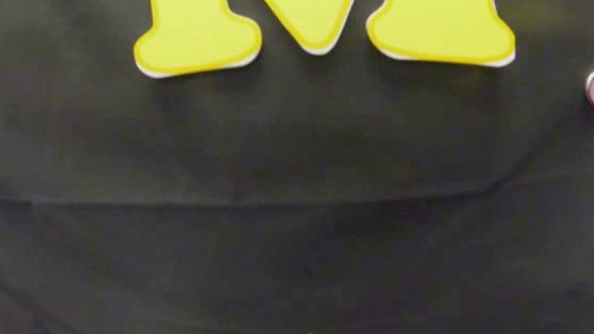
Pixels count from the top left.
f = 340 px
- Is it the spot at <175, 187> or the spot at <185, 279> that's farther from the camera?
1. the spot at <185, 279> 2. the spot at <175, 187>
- 1.
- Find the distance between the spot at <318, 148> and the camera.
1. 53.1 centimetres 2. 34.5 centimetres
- 2.
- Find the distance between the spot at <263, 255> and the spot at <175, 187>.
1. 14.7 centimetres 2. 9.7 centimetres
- 1.
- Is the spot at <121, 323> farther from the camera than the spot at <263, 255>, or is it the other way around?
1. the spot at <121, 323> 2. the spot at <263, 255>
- 1.
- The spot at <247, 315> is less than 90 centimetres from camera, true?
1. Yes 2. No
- 1.
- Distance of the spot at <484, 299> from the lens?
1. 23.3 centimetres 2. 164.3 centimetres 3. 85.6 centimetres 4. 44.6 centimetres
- 4.
